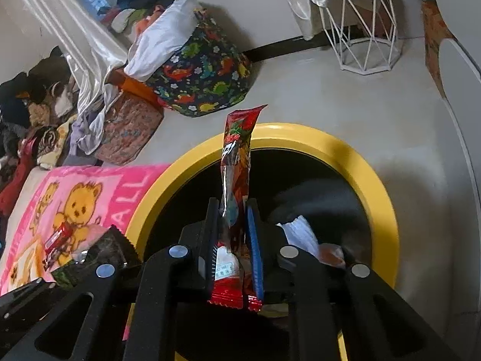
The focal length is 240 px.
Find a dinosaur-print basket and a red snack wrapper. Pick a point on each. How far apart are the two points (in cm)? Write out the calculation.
Dinosaur-print basket: at (206, 76), depth ≈ 111.9 cm
Red snack wrapper: at (233, 272), depth ≈ 10.4 cm
Offset across the image ≈ 42.7 cm
Depth offset = 111.9 - 10.4 = 101.5 cm
Straight-line distance = √(offset across the image² + depth offset²) = √(42.7² + 101.5²) = 110.1 cm
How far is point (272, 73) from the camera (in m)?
1.29
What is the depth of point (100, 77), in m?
1.51
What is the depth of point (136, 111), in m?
1.47
